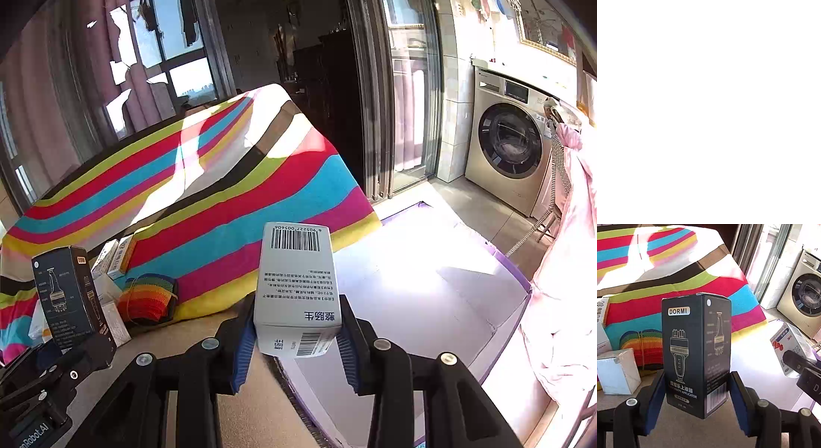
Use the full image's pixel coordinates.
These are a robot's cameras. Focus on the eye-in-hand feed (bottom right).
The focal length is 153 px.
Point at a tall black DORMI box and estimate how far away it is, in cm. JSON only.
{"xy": [696, 355], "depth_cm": 9.3}
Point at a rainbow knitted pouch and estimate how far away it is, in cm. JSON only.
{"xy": [644, 343], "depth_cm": 18.7}
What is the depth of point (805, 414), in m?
0.06
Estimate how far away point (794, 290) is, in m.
1.39
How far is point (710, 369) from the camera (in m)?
0.10
